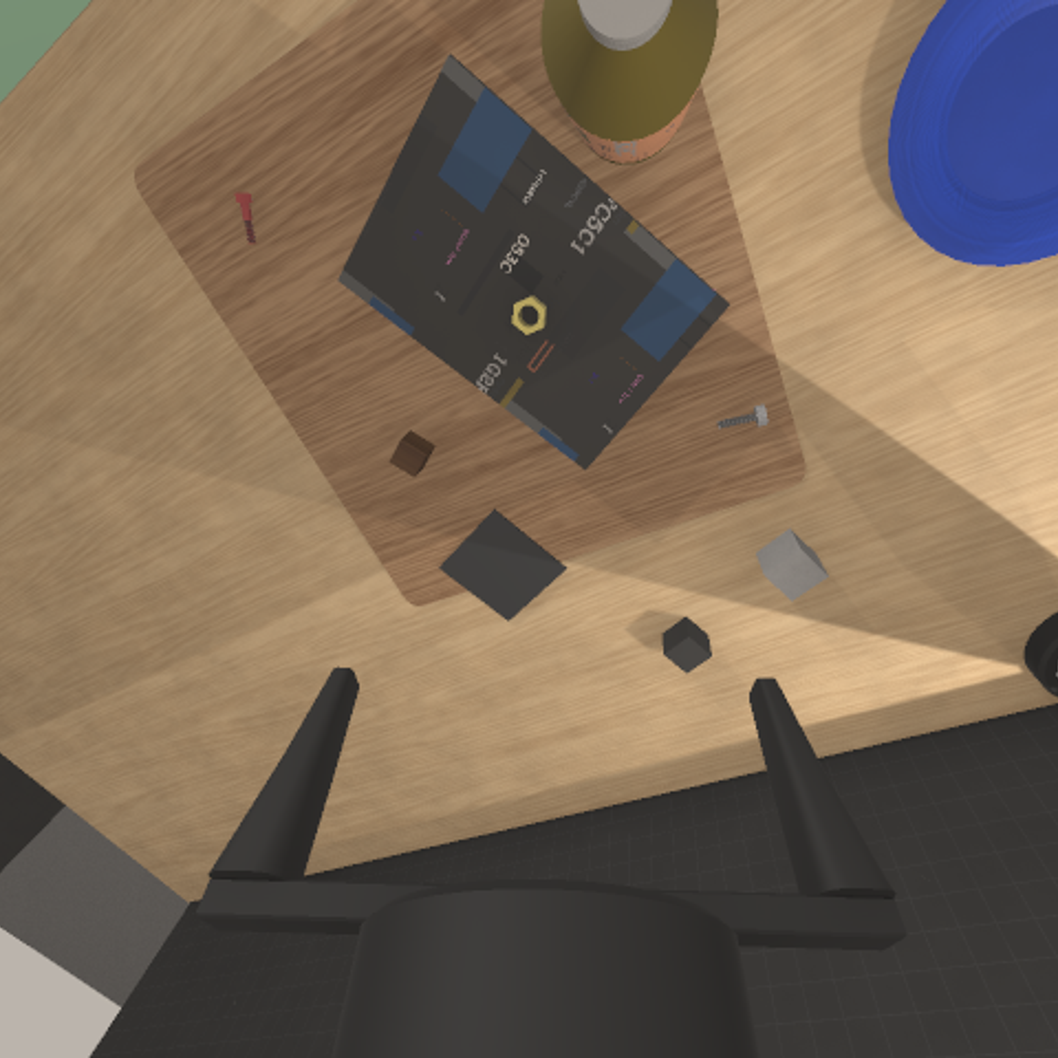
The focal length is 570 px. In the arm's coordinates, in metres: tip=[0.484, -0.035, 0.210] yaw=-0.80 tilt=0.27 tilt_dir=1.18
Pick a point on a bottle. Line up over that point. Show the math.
Bottle: at (624, 73)
Spot straight below the gripper: (605, 388)
Offset right in the picture ~ 0.004 m
Offset up in the picture ~ 0.142 m
Picture right, in the arm's axes = (cos(yaw), sin(yaw)) = (cos(-0.80), sin(-0.80)) = (0.697, -0.717)
Picture up, in the arm's axes = (-sin(yaw), cos(yaw)) = (0.717, 0.697)
Move = offset right * picture right + offset up * picture up = 0.004 * (0.697, -0.717) + 0.142 * (0.717, 0.697) = (0.105, 0.096) m
New position = tip + move = (0.484, -0.035) + (0.105, 0.096) = (0.589, 0.061) m
Length of the move = sqrt(0.105**2 + 0.096**2) = 0.142 m
Lined up before moving (within 0.02 m)? 0.142 >= 0.02, so no
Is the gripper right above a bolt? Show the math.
Bolt: at (757, 417)
Spot straight below the gripper: (605, 388)
Offset right in the picture ~ 0.105 m
Offset up in the picture ~ -0.023 m
Picture right, in the arm's axes = (cos(yaw), sin(yaw)) = (cos(-0.80), sin(-0.80)) = (0.697, -0.717)
Picture up, in the arm's axes = (-sin(yaw), cos(yaw)) = (0.717, 0.697)
Move = offset right * picture right + offset up * picture up = 0.105 * (0.697, -0.717) + (-0.023) * (0.717, 0.697) = (0.057, -0.091) m
New position = tip + move = (0.484, -0.035) + (0.057, -0.091) = (0.541, -0.126) m
Length of the move = sqrt(0.057**2 + (-0.091)**2) = 0.107 m
Lined up (within 0.02 m)? 0.107 >= 0.02, so no
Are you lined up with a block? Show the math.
Block: at (413, 452)
Spot straight below the gripper: (605, 388)
Offset right in the picture ~ -0.142 m
Offset up in the picture ~ -0.057 m
Picture right, in the arm's axes = (cos(yaw), sin(yaw)) = (cos(-0.80), sin(-0.80)) = (0.697, -0.717)
Picture up, in the arm's axes = (-sin(yaw), cos(yaw)) = (0.717, 0.697)
Move = offset right * picture right + offset up * picture up = -0.142 * (0.697, -0.717) + (-0.057) * (0.717, 0.697) = (-0.140, 0.062) m
New position = tip + move = (0.484, -0.035) + (-0.140, 0.062) = (0.344, 0.027) m
Length of the move = sqrt((-0.140)**2 + 0.062**2) = 0.153 m
Lined up (within 0.02 m)? 0.153 >= 0.02, so no
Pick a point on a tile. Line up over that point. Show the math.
Tile: at (501, 565)
Spot straight below the gripper: (605, 388)
Offset right in the picture ~ -0.082 m
Offset up in the picture ~ -0.165 m
Picture right, in the arm's axes = (cos(yaw), sin(yaw)) = (cos(-0.80), sin(-0.80)) = (0.697, -0.717)
Picture up, in the arm's axes = (-sin(yaw), cos(yaw)) = (0.717, 0.697)
Move = offset right * picture right + offset up * picture up = -0.082 * (0.697, -0.717) + (-0.165) * (0.717, 0.697) = (-0.175, -0.056) m
New position = tip + move = (0.484, -0.035) + (-0.175, -0.056) = (0.309, -0.091) m
Length of the move = sqrt((-0.175)**2 + (-0.056)**2) = 0.184 m
Lined up before moving (within 0.02 m)? 0.184 >= 0.02, so no
